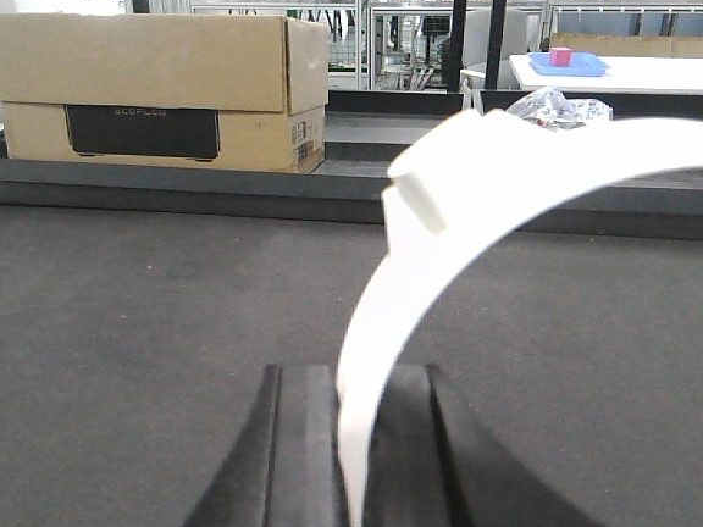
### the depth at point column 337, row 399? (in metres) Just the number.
0.098

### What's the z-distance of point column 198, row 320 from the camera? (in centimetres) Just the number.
68.9

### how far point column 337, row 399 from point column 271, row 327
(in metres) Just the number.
0.585

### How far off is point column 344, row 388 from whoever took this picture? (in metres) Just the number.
0.098

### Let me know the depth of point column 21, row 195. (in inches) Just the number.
39.1

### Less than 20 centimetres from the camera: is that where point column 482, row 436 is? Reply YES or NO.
YES

